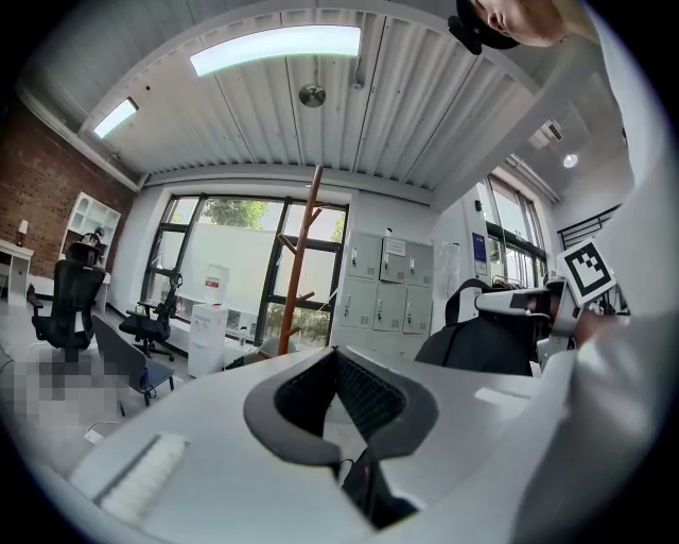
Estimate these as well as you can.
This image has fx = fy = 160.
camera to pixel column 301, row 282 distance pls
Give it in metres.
2.185 m
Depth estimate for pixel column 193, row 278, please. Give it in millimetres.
2065 mm
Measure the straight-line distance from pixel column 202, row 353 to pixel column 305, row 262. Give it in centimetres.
169.2 cm
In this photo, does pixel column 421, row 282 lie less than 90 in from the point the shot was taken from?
yes
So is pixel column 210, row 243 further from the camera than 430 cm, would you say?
no
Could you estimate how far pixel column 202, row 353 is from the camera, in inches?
51.2 in
